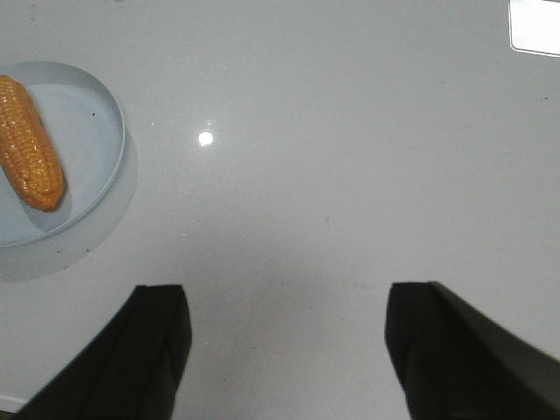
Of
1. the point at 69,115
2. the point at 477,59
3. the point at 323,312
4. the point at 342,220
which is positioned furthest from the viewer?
the point at 477,59

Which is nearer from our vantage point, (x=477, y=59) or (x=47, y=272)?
(x=47, y=272)

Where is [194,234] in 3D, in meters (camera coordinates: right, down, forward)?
(-0.070, 0.029, 0.366)

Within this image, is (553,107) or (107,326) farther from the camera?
(553,107)

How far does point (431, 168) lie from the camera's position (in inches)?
15.49

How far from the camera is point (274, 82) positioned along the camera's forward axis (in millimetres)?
430

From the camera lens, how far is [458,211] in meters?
0.377

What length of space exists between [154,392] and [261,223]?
0.290m

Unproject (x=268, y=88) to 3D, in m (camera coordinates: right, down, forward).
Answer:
(-0.009, -0.110, 0.427)

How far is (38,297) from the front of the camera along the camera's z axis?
1.128ft

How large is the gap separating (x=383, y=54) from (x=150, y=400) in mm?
432

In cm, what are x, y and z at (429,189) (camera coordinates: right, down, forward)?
(13.5, -0.9, 38.5)

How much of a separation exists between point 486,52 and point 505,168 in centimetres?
13.5

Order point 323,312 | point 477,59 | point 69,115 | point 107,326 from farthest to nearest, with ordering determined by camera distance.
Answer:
point 477,59 → point 69,115 → point 323,312 → point 107,326

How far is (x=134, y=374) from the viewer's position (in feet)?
0.261

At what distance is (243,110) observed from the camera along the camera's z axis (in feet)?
1.367

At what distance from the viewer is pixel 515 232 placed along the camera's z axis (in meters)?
0.370

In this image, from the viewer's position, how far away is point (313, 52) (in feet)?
1.463

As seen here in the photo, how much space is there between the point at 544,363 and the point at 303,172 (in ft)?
1.051

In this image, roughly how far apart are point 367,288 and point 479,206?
0.126 meters

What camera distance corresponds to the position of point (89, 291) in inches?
13.63

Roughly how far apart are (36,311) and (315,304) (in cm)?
21.9
